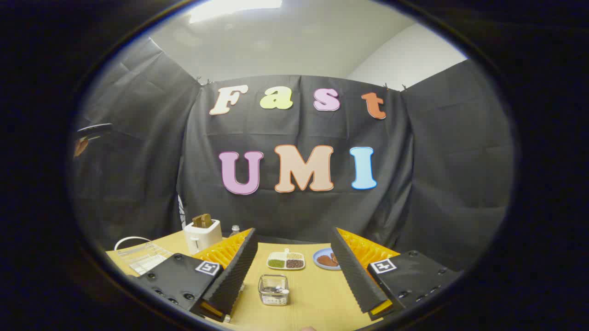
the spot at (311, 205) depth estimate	85.6 cm
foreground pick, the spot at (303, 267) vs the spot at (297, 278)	The spot at (297, 278)
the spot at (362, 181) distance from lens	86.0 cm
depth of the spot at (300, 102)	95.5 cm
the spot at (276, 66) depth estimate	157.2 cm
